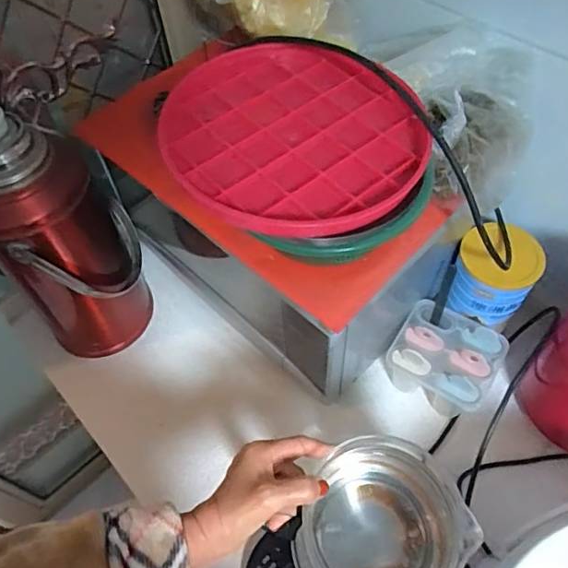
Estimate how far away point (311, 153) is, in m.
0.490
